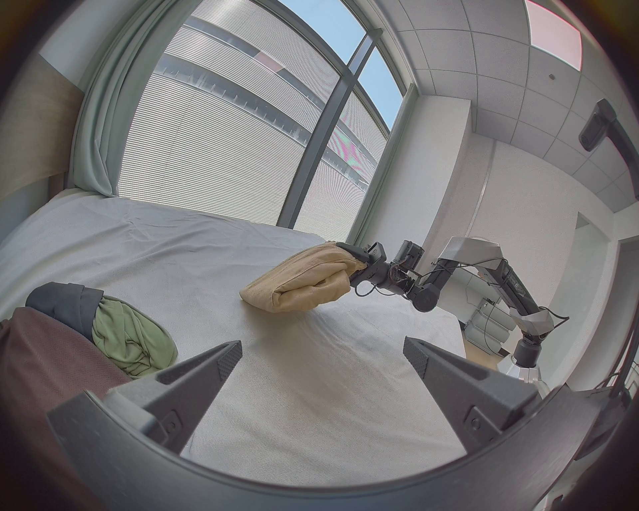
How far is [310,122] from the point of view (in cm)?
127.7

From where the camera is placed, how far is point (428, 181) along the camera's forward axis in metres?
1.759

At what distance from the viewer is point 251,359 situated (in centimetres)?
24.8

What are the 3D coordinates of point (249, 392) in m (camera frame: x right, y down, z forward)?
(-0.100, 0.195, 0.194)

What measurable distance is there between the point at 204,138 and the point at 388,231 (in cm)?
203.6

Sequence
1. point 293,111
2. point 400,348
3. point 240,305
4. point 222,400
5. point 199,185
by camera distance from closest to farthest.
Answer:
1. point 222,400
2. point 240,305
3. point 400,348
4. point 199,185
5. point 293,111

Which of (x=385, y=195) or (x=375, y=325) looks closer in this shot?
(x=375, y=325)

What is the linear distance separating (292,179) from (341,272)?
1.360 metres

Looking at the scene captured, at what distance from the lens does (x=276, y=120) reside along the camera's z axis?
42.38 inches

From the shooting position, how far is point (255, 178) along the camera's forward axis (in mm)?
1206

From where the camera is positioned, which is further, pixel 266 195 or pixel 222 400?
pixel 266 195

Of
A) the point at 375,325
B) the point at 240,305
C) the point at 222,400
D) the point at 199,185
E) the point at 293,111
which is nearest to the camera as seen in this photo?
the point at 222,400

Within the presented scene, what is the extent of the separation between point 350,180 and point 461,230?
1.806m

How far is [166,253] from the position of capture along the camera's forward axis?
382 millimetres

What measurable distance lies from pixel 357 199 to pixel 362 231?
413mm

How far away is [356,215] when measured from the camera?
6.851ft

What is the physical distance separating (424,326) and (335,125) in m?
1.642

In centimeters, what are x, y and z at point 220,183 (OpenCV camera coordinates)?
(-67.5, -49.7, 102.4)

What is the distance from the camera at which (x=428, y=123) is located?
1.701 m

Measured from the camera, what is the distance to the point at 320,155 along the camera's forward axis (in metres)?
1.371

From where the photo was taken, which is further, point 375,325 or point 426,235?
point 426,235

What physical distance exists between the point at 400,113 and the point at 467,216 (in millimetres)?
1736

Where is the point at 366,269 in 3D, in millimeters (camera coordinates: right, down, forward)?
(106, 32, 384)
